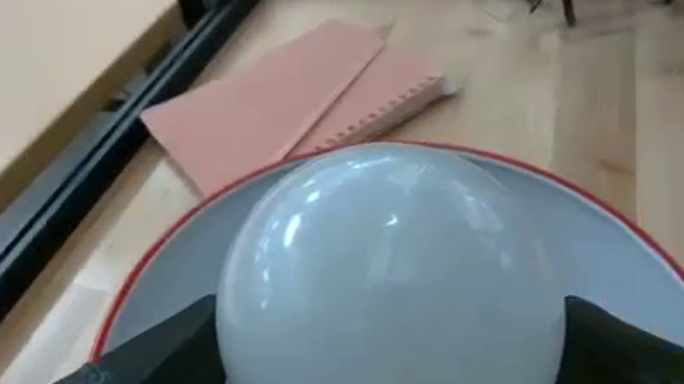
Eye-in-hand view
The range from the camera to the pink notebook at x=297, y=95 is 0.387 m.
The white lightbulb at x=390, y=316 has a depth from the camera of 0.082 m.
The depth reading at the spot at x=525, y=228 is 0.092 m.
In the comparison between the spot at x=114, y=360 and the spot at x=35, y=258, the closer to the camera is the spot at x=114, y=360.
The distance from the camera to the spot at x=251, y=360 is 0.086 m.
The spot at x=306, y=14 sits 0.498 m from the camera.
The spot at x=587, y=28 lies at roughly 0.401 m from the camera.
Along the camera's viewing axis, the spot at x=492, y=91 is 0.370 m out.
